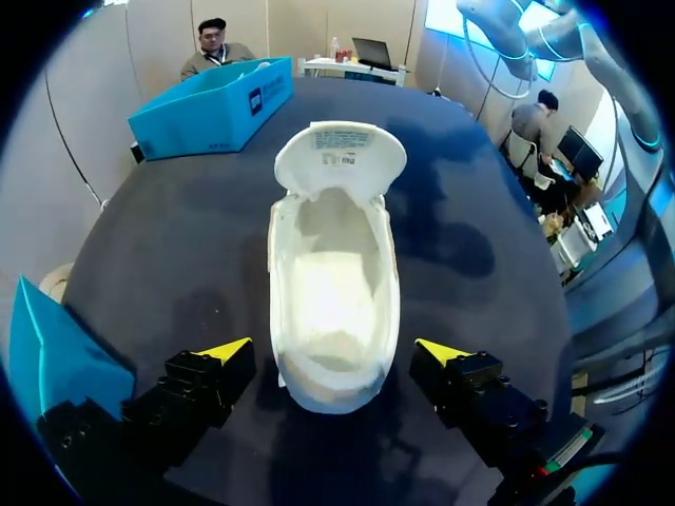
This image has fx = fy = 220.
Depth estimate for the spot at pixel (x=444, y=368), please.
About 71 mm.
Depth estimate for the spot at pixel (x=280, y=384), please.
About 181 mm.
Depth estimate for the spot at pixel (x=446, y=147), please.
About 426 mm.
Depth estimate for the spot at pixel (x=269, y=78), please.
About 375 mm.
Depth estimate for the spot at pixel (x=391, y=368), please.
About 196 mm.
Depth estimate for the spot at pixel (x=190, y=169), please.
About 344 mm.
